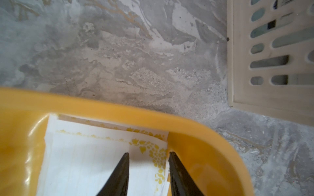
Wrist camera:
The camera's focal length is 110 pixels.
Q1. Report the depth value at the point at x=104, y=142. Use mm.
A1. About 97 mm

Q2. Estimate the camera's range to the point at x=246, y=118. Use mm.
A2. About 125 mm

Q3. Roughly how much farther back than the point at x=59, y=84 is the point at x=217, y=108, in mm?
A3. About 22 mm

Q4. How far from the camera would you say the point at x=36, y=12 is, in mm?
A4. About 90 mm

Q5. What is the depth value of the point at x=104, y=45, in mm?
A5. About 99 mm

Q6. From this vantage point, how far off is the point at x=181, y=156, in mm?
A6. About 102 mm

